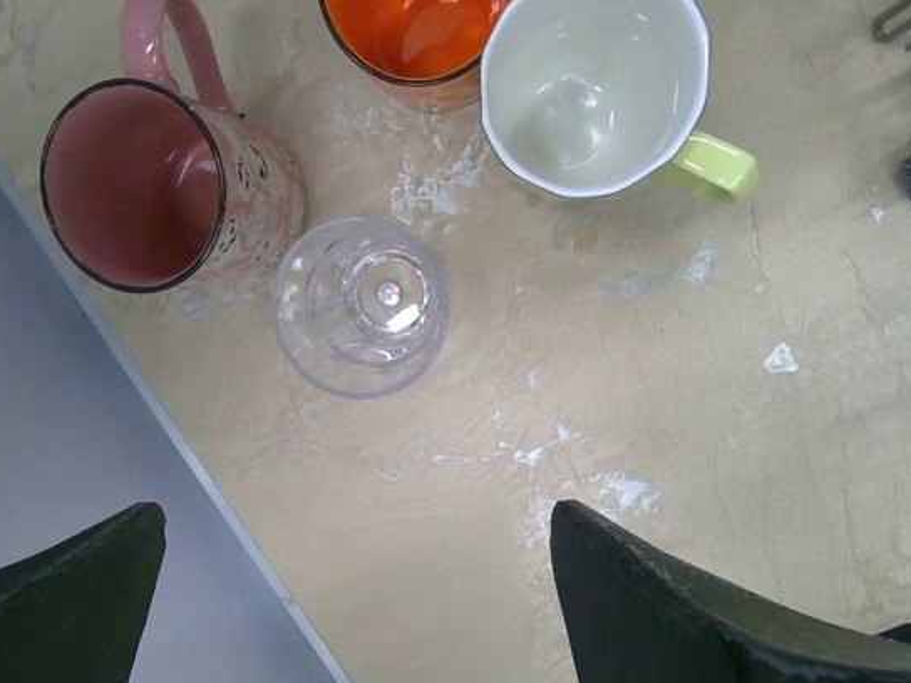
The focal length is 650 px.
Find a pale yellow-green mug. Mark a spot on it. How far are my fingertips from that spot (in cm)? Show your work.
Where the fingertips would meet: pixel (355, 517), depth ≈ 14.8 cm
Pale yellow-green mug: pixel (593, 87), depth ≈ 32.8 cm
Ahead = object depth − fingertip depth = 32.8 − 14.8 = 18.0 cm
Right of the fingertips ≈ 11.1 cm
Down from the fingertips ≈ -18.7 cm
Total distance = √(ahead² + right² + down²) = √(18.0² + 11.1² + (-18.7)²) = 28.2 cm
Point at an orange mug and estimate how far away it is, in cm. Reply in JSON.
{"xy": [419, 46], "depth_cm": 35.0}
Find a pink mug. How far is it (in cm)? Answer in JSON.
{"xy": [166, 191], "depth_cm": 37.0}
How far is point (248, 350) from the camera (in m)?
0.410
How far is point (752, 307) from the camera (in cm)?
35.1
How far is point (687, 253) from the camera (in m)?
0.351
